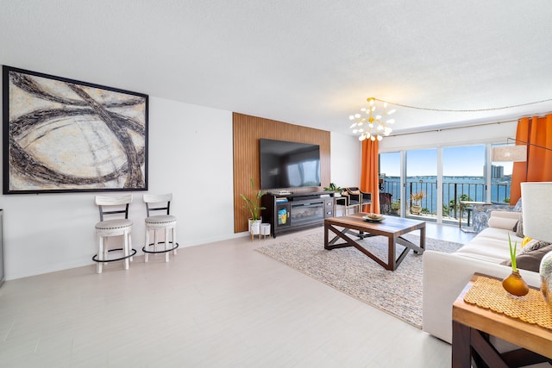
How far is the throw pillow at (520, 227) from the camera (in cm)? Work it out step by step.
Edges: (520, 213), (522, 237)
Physical size: about 28.6 cm
Size in the image = sqrt((522 - 520)^2 + (237 - 213)^2) = 24 px
Focal length: about 230 px
Distance = focal length * physical size / size in the image = 230 * 28.6 / 24 = 274.1 cm
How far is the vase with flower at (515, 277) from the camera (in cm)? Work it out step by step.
Edges: (509, 235), (525, 296)
Physical size: about 31.0 cm
Size in the image = sqrt((525 - 509)^2 + (296 - 235)^2) = 63 px
Distance = focal length * physical size / size in the image = 230 * 31.0 / 63 = 113.2 cm
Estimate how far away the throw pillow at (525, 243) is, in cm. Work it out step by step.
Edges: (520, 247), (531, 238)
Physical size: about 12.5 cm
Size in the image = sqrt((531 - 520)^2 + (247 - 238)^2) = 14 px
Distance = focal length * physical size / size in the image = 230 * 12.5 / 14 = 205.4 cm
